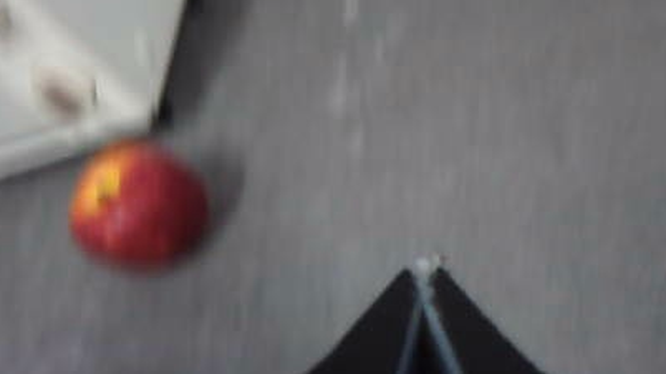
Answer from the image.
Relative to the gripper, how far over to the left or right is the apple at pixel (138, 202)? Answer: About 160 mm left, I think.
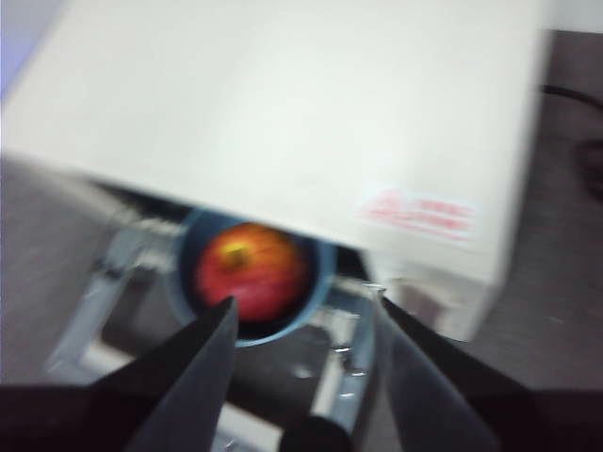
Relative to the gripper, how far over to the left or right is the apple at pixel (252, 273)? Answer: About 39 mm left, I think.
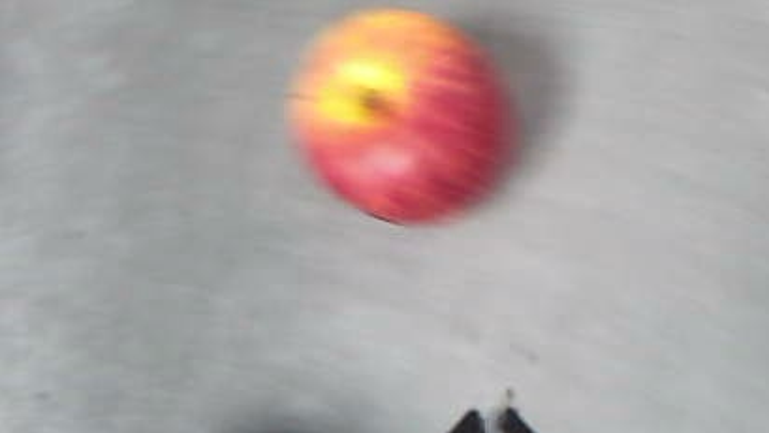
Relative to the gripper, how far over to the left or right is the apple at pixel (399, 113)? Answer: About 31 mm left, I think.
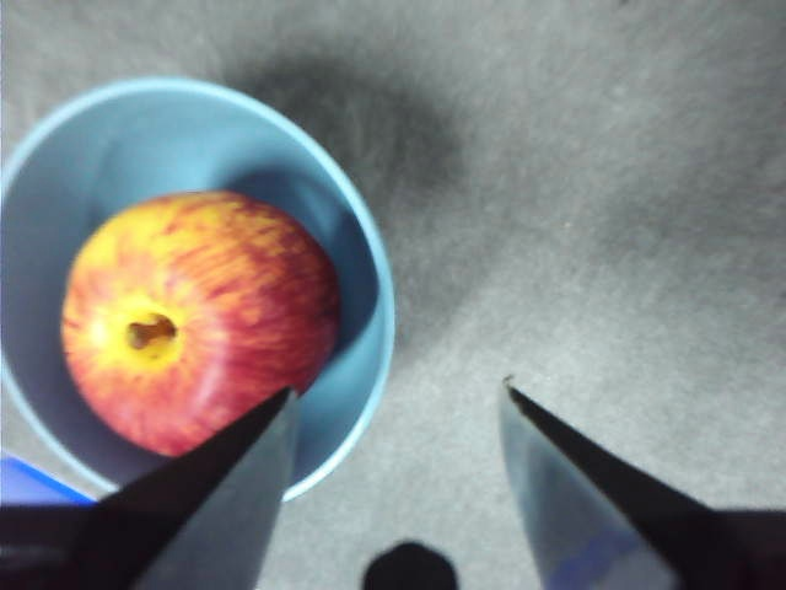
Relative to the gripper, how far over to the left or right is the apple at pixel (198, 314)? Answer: About 50 mm left, I think.
